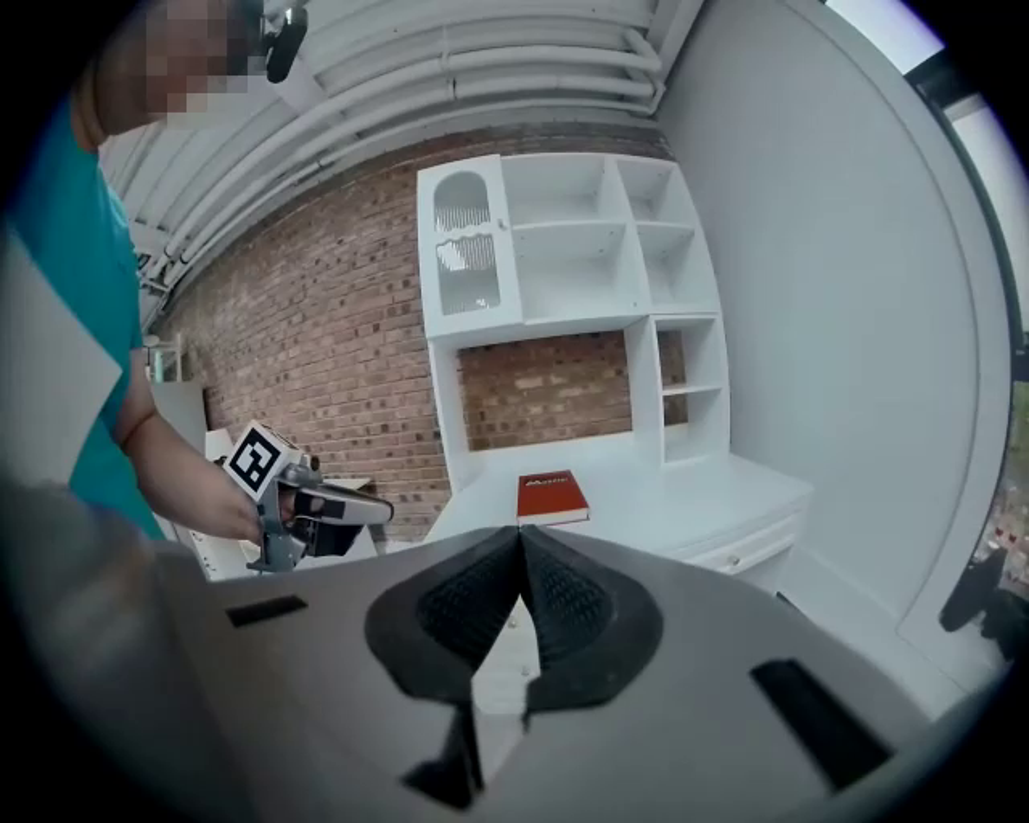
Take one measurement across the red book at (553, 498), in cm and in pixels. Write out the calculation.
Physical span ≈ 17.4 cm
Edges: (518, 498), (584, 498)
Span in pixels = 584 − 518 = 66 px
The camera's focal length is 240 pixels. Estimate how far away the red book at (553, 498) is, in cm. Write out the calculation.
Depth = focal length × physical span / span in pixels = 240 × 17.4 / 66 = 63.3 cm
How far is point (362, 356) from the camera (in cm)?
102.6
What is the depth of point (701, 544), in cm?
40.2
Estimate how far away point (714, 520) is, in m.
0.43
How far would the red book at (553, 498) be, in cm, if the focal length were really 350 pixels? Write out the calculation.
Depth = focal length × physical span / span in pixels = 350 × 17.4 / 66 = 92.3 cm
